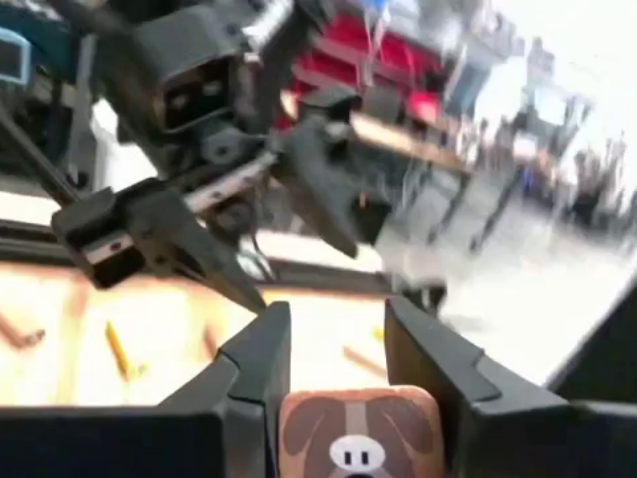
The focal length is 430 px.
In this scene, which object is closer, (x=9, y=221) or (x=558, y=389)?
(x=9, y=221)

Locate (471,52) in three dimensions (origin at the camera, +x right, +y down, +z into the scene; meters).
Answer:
(1.371, -1.677, 3.943)

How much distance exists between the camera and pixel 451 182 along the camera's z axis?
3985 millimetres

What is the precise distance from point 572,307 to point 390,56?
2705 millimetres

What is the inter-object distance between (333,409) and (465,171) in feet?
13.332

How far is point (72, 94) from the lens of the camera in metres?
2.239

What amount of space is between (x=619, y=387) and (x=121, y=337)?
1511 millimetres

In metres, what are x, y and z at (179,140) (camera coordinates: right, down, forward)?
(-0.073, -0.052, 0.222)

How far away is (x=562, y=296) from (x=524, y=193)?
1.013m

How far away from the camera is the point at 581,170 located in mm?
4265

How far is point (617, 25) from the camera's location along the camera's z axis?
384.3 centimetres

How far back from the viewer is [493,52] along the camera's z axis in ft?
12.932

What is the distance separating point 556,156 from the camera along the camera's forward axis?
13.906ft

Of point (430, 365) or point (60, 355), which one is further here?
point (60, 355)

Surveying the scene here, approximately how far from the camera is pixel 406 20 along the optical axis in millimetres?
3910

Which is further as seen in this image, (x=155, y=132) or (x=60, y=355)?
(x=60, y=355)

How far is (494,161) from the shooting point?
3930 millimetres
